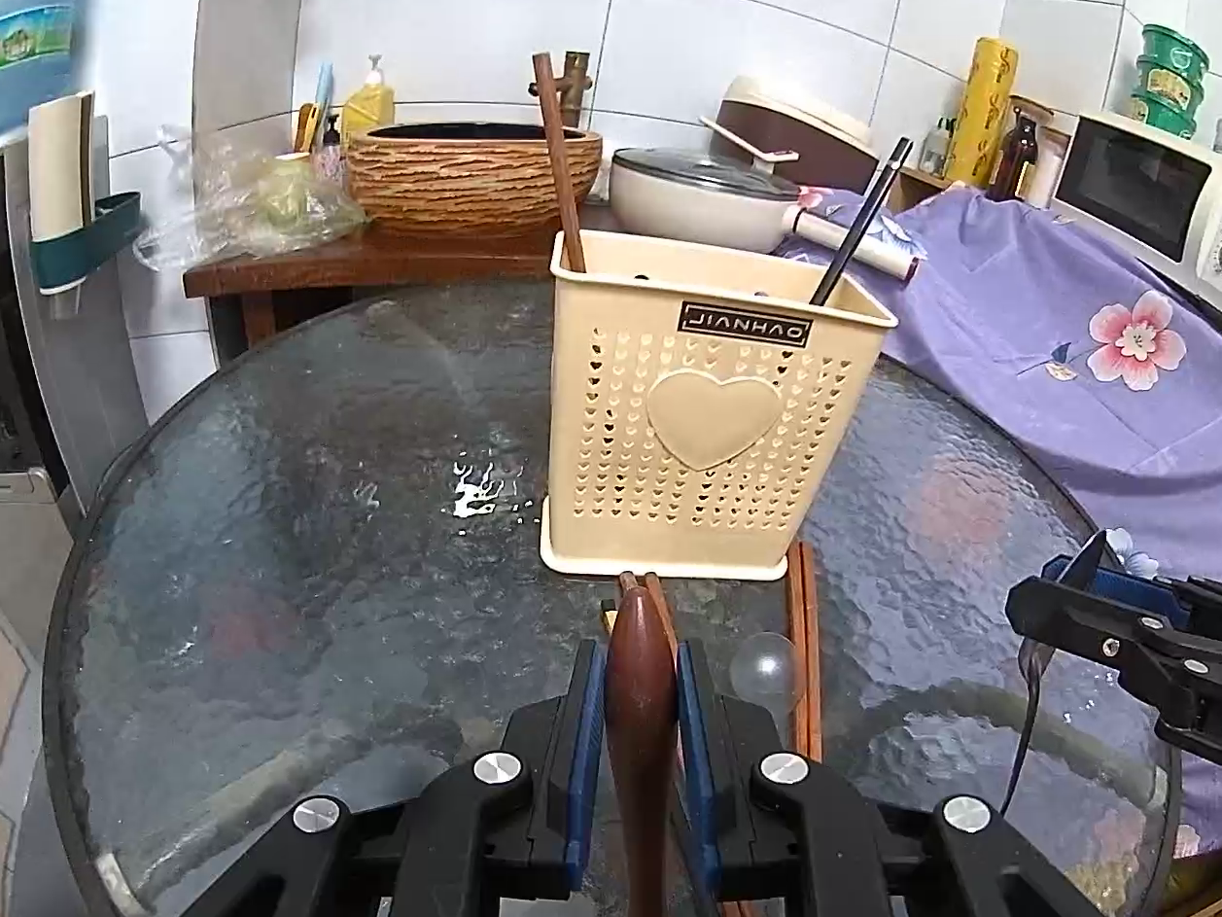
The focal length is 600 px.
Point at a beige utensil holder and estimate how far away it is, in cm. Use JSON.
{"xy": [707, 393], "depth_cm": 23.9}
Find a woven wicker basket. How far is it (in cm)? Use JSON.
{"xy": [421, 178], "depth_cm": 63.4}
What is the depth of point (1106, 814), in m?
0.215
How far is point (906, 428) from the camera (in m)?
0.497
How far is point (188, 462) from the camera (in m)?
0.317
